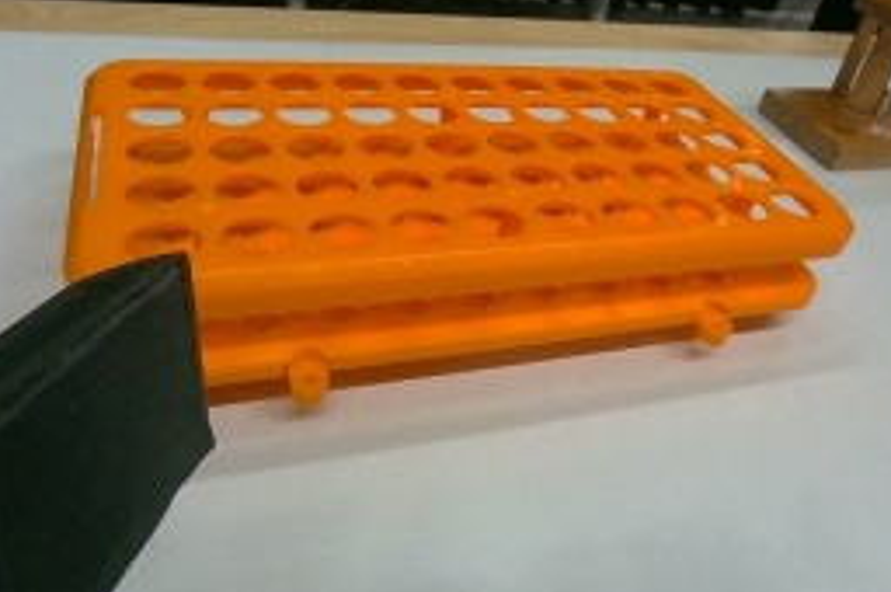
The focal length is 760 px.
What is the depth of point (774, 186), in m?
0.27
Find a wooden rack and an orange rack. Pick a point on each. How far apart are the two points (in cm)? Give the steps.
Wooden rack: at (823, 116), depth ≈ 41.9 cm
Orange rack: at (415, 210), depth ≈ 22.0 cm
Offset in the image plane ≈ 21.3 cm
Depth offset = 41.9 − 22.0 = 19.9 cm
Distance = √(offset in the image plane² + depth offset²) = √(21.3² + 19.9²) = 29.1 cm
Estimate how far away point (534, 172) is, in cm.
25.4
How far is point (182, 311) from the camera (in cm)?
8.3
